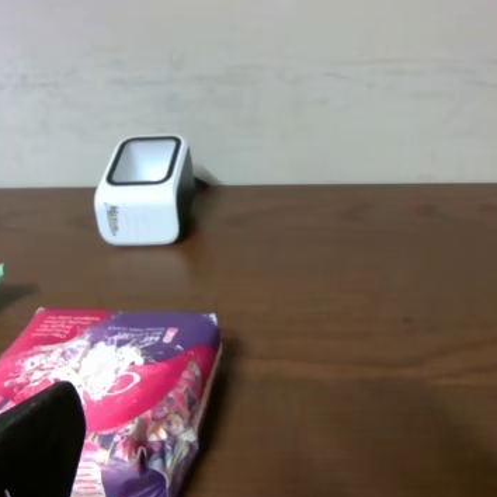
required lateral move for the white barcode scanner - left
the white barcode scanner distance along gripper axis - 382 mm
